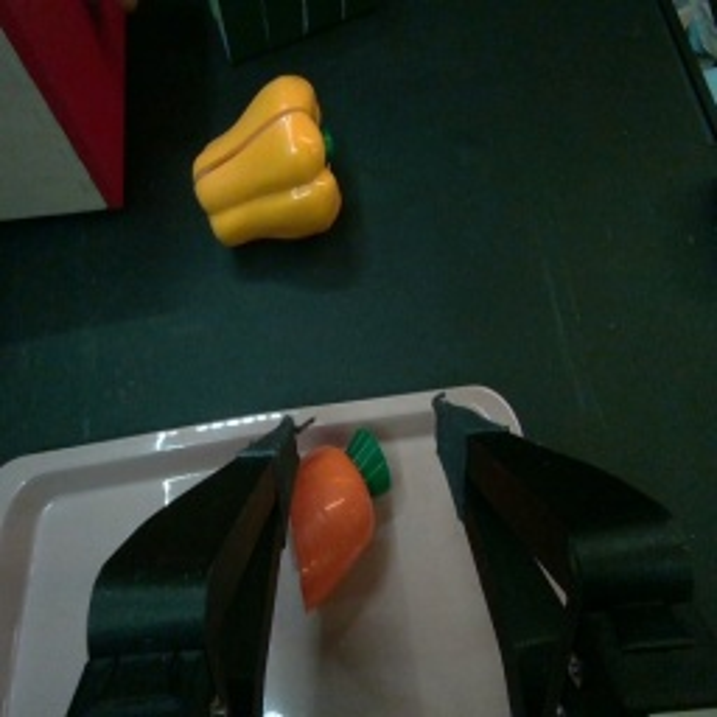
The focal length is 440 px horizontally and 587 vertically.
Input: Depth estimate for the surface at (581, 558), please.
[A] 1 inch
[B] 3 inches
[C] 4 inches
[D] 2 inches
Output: B
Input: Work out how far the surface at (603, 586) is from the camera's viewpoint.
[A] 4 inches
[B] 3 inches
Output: B
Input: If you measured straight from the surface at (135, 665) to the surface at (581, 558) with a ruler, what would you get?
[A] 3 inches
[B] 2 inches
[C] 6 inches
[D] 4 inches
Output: A
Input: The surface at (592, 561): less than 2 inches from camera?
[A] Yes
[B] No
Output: B
